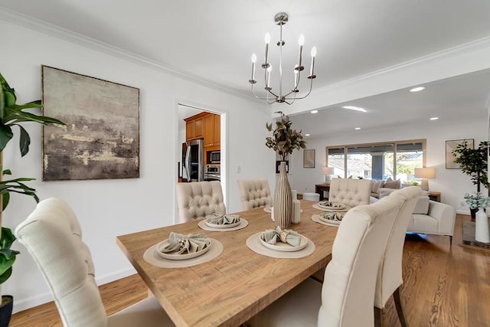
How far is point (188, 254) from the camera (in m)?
0.949
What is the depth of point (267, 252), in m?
1.040
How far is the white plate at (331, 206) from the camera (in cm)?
196.1
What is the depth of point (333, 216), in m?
1.591
